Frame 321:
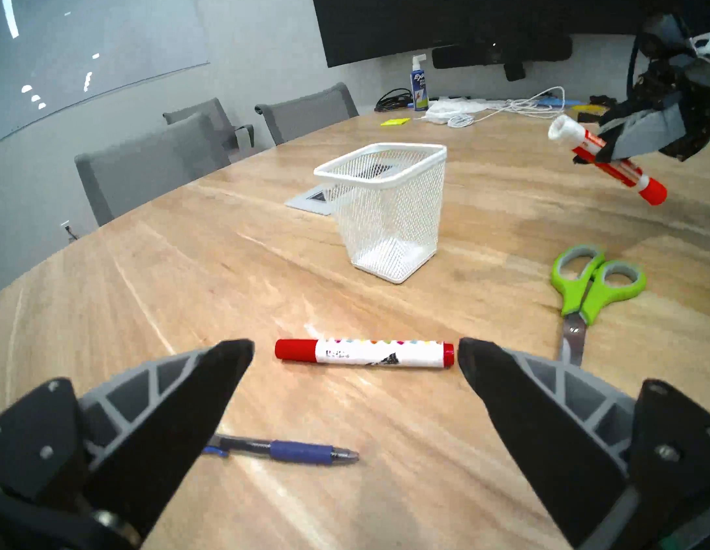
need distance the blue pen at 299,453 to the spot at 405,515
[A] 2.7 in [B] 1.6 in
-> A
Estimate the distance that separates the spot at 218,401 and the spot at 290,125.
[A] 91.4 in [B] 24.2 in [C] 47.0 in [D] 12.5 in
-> C
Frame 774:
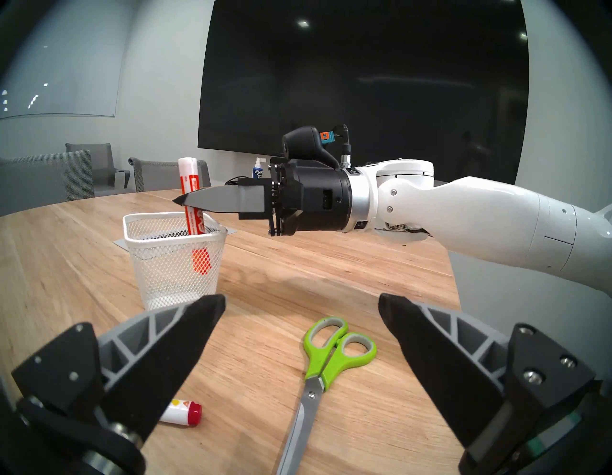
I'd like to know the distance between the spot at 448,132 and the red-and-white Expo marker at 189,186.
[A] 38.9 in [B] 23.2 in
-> A
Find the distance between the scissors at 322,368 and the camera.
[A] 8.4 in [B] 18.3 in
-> A
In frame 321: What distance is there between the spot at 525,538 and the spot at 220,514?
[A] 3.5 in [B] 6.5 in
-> B
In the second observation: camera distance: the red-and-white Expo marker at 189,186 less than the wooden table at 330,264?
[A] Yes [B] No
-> A
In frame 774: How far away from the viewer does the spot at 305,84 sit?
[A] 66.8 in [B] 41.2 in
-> B
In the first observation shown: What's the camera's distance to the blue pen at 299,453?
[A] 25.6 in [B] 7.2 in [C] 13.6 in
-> B
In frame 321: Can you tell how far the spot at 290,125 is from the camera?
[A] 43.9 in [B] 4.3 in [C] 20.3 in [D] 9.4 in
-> A
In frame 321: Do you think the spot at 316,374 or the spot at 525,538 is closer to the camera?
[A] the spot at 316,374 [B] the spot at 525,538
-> B
